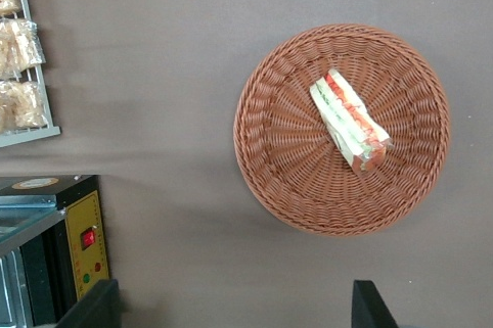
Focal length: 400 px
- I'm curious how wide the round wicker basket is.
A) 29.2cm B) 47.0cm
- A)
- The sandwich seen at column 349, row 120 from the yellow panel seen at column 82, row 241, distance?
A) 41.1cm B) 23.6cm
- A)
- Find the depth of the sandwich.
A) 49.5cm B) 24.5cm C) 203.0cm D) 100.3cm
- A)
